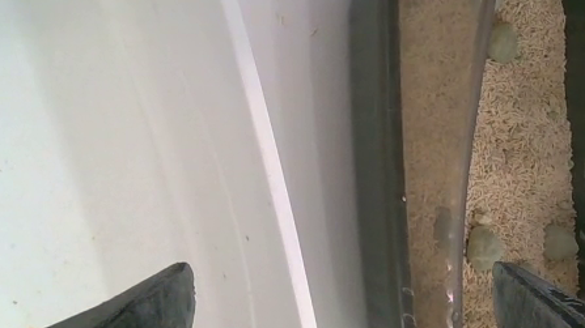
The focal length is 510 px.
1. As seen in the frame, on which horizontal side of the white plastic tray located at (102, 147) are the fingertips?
right
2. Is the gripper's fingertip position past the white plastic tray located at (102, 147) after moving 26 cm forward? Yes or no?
yes
